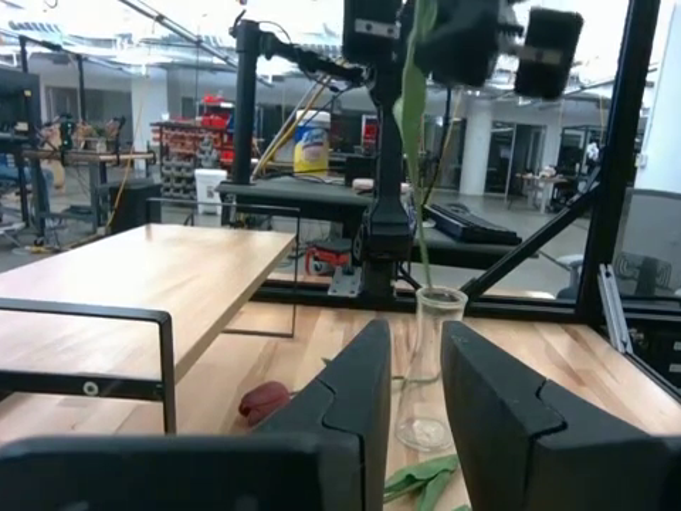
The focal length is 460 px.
I want to know how far the point at (x=528, y=442) is from the camera. (Unit: centimetres)
=> 5.7
For the point at (x=264, y=356) and the point at (x=176, y=155), whose distance to the camera is larger?
=> point at (x=176, y=155)
Determine whether the point at (x=12, y=142) is positioned farther from the camera than the point at (x=498, y=243). True or false?
=> true
Which of the two, the point at (x=274, y=429) or the point at (x=624, y=73), is further from the camera?
=> point at (x=624, y=73)
